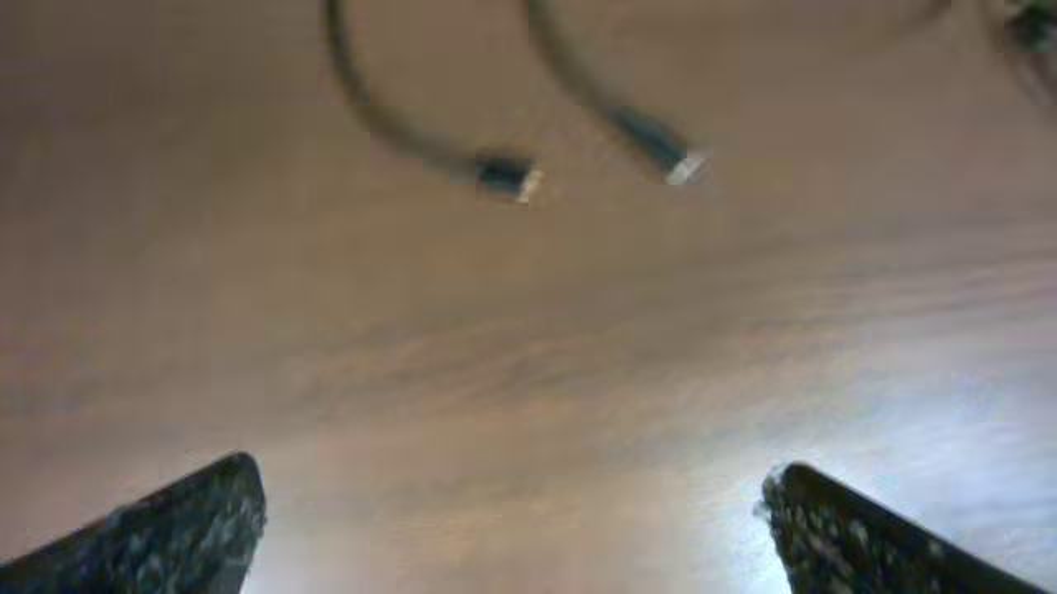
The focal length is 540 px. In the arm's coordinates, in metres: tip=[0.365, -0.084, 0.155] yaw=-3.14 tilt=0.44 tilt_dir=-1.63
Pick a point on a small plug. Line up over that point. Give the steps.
Small plug: pixel (507, 174)
Going straight down, the gripper lands at: (517, 361)
Error right in the picture: about -0.006 m
Error up in the picture: about 0.091 m
Picture right, in the arm's axes = (cos(yaw), sin(yaw)) = (cos(-3.14), sin(-3.14)) = (-1.000, -0.002)
Picture up, in the arm's axes = (-sin(yaw), cos(yaw)) = (0.002, -1.000)
Move = error right * picture right + error up * picture up = -0.006 * (-1.000, -0.002) + 0.091 * (0.002, -1.000) = (0.006, -0.091) m
Target = tip + move = (0.365, -0.084) + (0.006, -0.091) = (0.371, -0.175) m
Length of the move = sqrt(0.006^2 + (-0.091)^2) = 0.091 m
Already lined up (within 0.02 m)? 0.091 >= 0.02, so no
